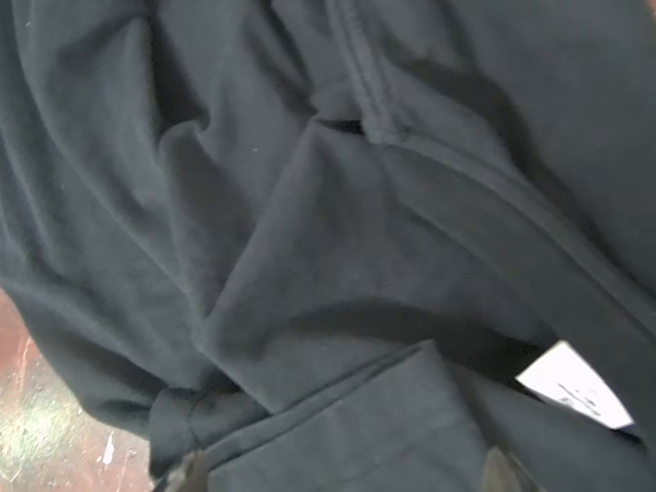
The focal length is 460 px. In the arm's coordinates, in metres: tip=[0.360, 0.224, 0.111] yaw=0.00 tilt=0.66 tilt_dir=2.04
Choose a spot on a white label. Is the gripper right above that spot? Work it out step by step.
White label: at (575, 385)
Where the gripper would land: (398, 390)
Gap right in the image ≈ 0.057 m
Gap up in the image ≈ 0.002 m
Image right, in the arm's axes = (cos(yaw), sin(yaw)) = (cos(0.00), sin(0.00)) = (1.000, 0.000)
Image up, in the arm's axes = (-sin(yaw), cos(yaw)) = (0.000, 1.000)
Move = gap right × image right + gap up × image up = 0.057 × (1.000, 0.000) + 0.002 × (0.000, 1.000) = (0.057, 0.002) m
Target = tip + move = (0.360, 0.224) + (0.057, 0.002) = (0.417, 0.226) m
Length of the move = √(0.057² + 0.002²) = 0.057 m
Lined up (within 0.02 m)? 0.057 ≥ 0.02, so no
